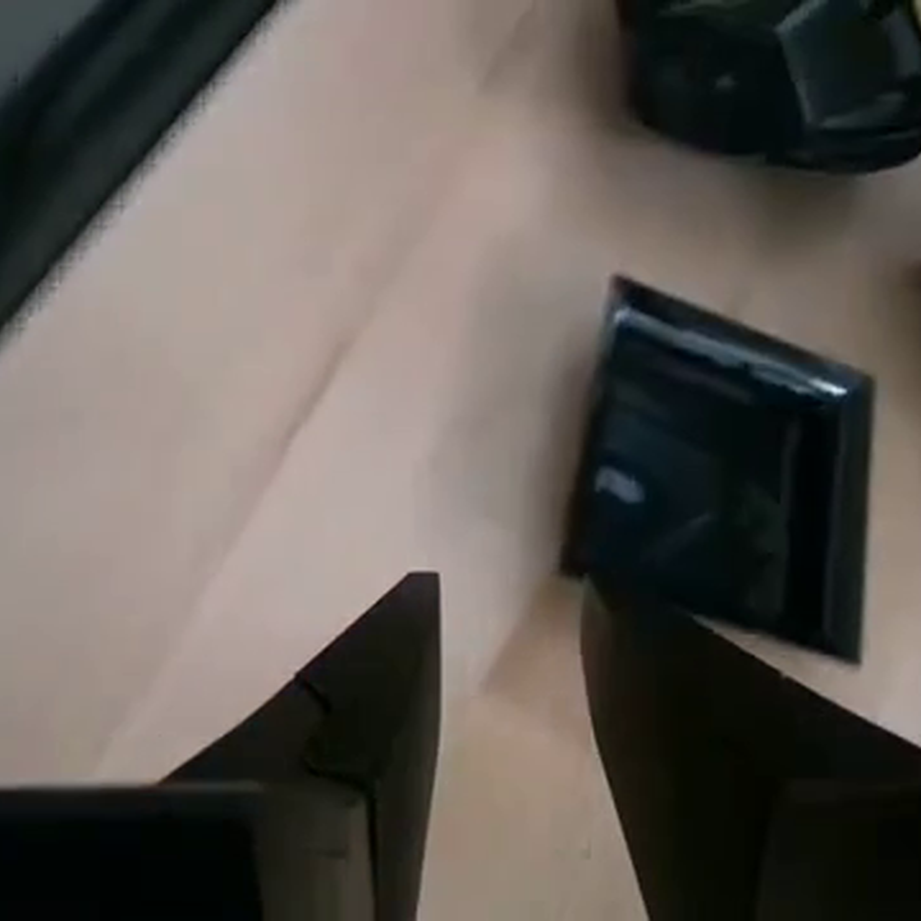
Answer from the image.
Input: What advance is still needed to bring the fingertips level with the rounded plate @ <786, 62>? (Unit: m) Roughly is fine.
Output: ~0.12 meters
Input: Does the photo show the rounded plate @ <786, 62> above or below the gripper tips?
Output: above
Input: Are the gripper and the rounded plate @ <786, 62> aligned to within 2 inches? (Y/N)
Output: N
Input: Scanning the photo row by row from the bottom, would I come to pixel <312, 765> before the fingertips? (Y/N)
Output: Y
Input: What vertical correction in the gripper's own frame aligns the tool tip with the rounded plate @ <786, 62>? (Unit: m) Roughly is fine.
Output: up by 0.08 meters
